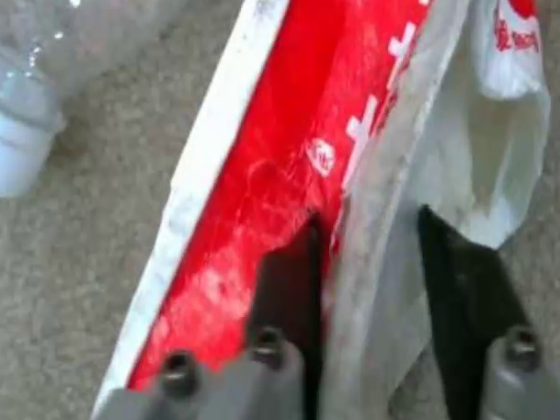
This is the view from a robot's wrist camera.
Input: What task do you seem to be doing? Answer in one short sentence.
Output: I seem to be picking up litter from the floor.
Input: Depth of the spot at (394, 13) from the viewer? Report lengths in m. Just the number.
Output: 0.116
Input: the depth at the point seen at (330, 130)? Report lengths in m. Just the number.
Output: 0.121
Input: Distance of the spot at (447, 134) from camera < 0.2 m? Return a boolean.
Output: True
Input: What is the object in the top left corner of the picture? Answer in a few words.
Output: A clear plastic bottle
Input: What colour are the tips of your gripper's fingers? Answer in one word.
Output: Black
